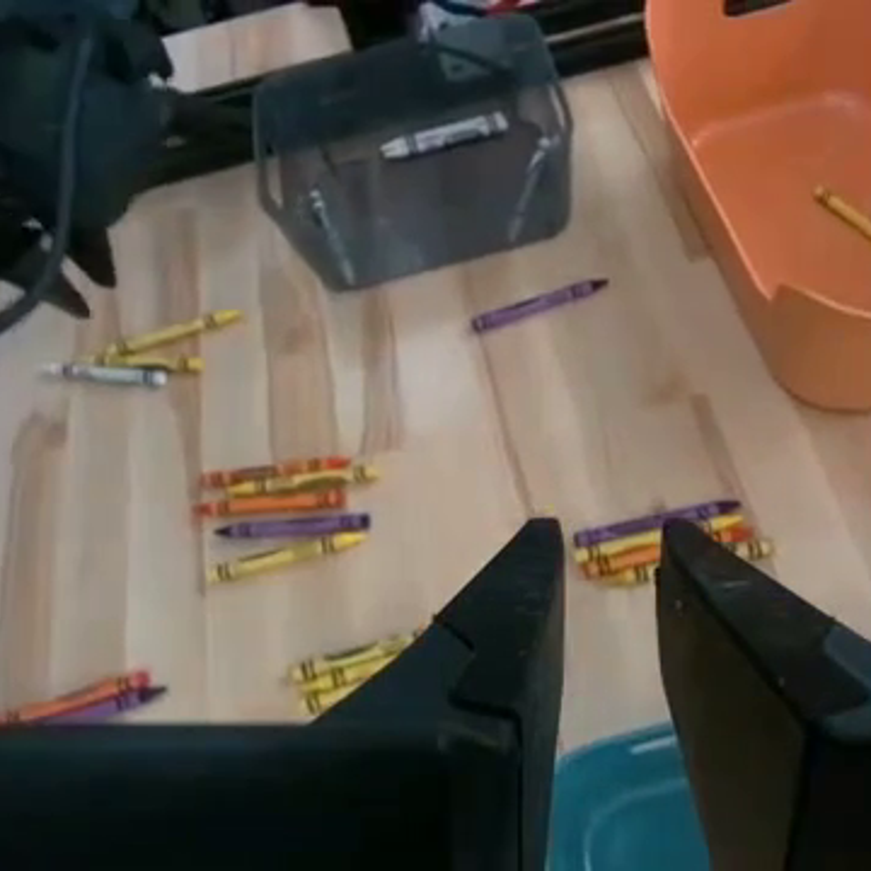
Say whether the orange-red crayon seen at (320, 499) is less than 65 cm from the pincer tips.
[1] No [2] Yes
2
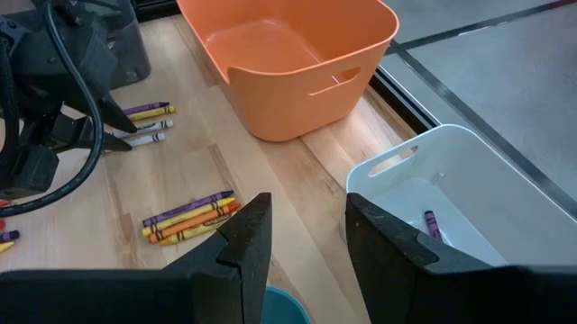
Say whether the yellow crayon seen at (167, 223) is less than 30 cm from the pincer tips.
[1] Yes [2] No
1
